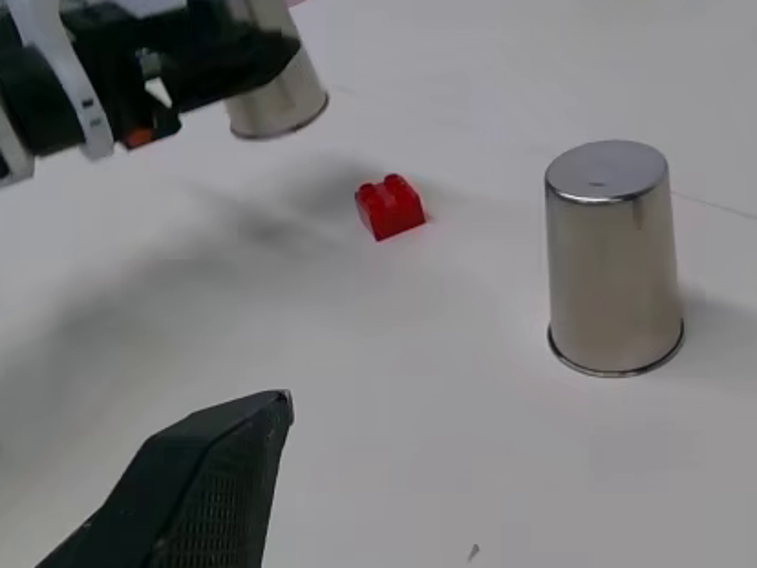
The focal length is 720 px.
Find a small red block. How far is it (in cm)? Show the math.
Position in the image: (388, 205)
Endpoints: (363, 216), (417, 194)
Size in the image = √((417 - 363)² + (216 - 194)²) = 58 px
True size ≈ 3.3 cm
Depth = focal length × true size / size in the image = 720 × 3.3 / 58 = 41.0 cm
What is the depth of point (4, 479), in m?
0.32
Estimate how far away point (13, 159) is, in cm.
31.9
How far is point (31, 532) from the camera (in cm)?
29.3
